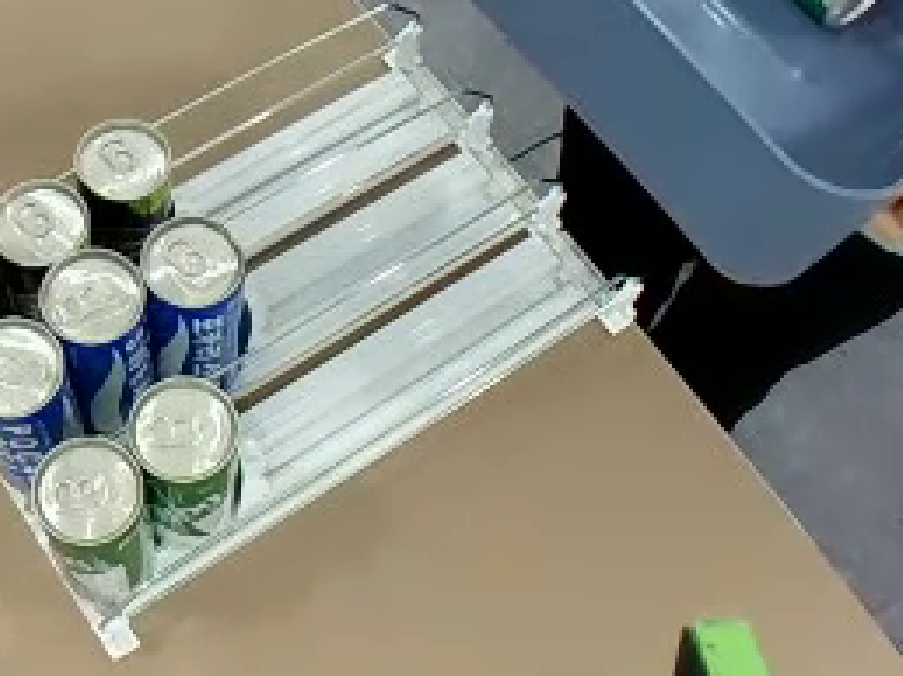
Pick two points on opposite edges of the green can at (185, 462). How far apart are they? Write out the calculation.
True size ≈ 4.7 cm
Edge pixels: (138, 462), (239, 462)
Apparent size = 239 - 138 = 101 px
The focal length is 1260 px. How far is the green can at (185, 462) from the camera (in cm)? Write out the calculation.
Distance = focal length × true size / apparent size = 1260 × 4.7 / 101 = 58.6 cm
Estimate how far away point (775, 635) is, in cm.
69.4
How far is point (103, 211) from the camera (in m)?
0.67
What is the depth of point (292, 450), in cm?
72.2
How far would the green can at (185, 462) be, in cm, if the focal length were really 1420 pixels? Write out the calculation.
Distance = focal length × true size / apparent size = 1420 × 4.7 / 101 = 66.1 cm
